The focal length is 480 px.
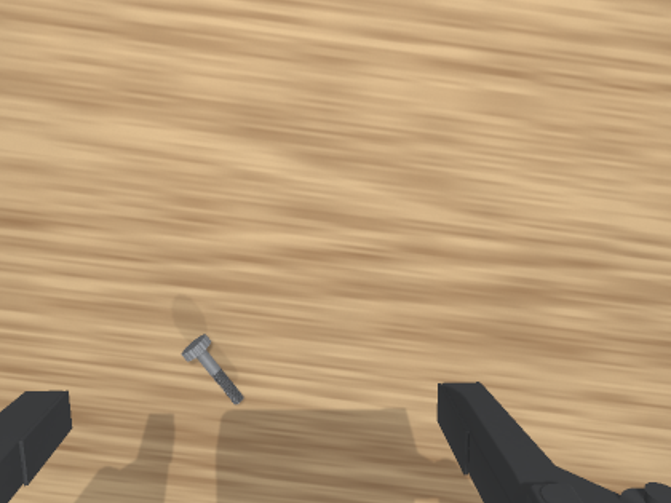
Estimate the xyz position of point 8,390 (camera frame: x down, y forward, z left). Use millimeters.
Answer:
(69, 236, 164)

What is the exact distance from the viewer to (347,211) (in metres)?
0.225

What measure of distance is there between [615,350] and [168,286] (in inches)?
8.83

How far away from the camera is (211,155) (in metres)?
0.215

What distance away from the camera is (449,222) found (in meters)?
0.230

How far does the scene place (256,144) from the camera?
0.707ft

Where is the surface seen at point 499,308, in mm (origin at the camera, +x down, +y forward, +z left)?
(27, 241, -80)

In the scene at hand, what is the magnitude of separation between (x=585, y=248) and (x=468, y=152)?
75 millimetres

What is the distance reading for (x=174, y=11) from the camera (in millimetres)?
200

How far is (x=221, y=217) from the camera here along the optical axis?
0.729 ft

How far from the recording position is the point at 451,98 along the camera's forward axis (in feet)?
0.710

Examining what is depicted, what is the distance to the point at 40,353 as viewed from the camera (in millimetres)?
232
